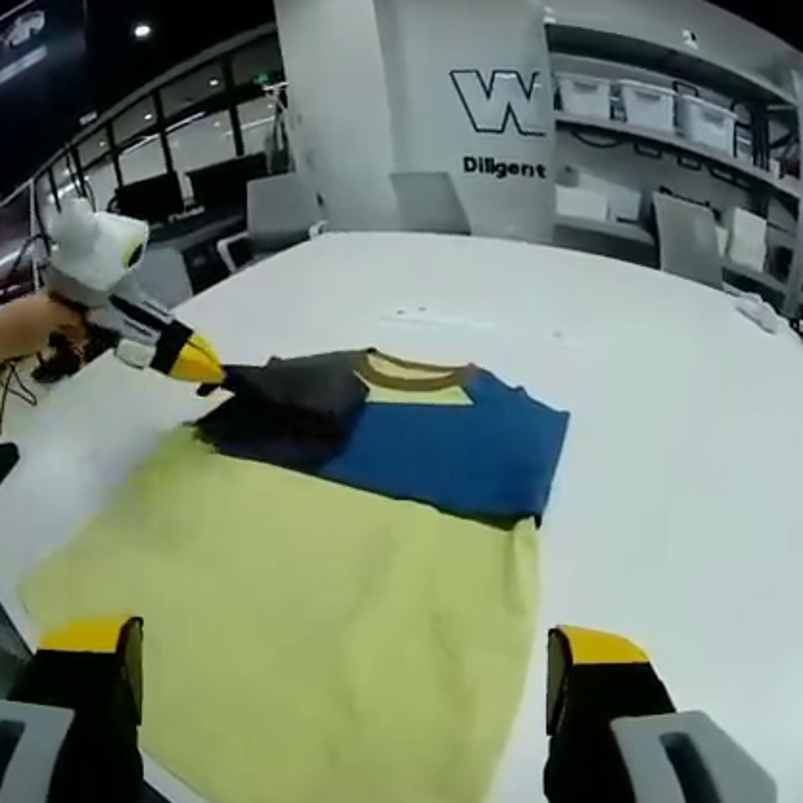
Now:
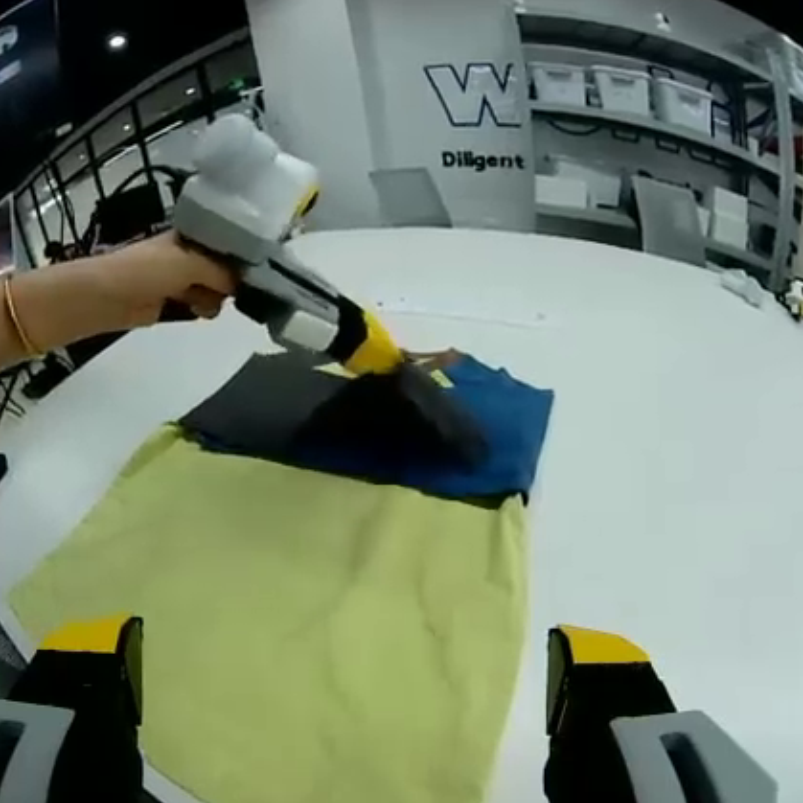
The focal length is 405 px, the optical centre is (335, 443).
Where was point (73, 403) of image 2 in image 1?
[84, 396]
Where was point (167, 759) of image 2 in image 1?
[171, 756]
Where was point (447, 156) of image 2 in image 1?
[468, 161]
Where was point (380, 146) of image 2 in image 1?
[402, 148]
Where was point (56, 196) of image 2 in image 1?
[75, 181]
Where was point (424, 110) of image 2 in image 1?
[448, 114]
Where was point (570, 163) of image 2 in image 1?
[591, 176]
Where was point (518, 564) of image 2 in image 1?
[527, 585]
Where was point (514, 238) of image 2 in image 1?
[532, 250]
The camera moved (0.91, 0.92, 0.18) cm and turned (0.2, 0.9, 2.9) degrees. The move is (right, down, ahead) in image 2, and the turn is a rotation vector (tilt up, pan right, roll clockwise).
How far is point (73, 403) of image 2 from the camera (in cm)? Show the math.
Same point in image 1: (84, 396)
Lens distortion: too large to triangulate
Depth ≈ 51.1 cm
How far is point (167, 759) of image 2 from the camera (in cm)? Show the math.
Same point in image 1: (171, 756)
Lens distortion: too large to triangulate
Depth ≈ 15.5 cm
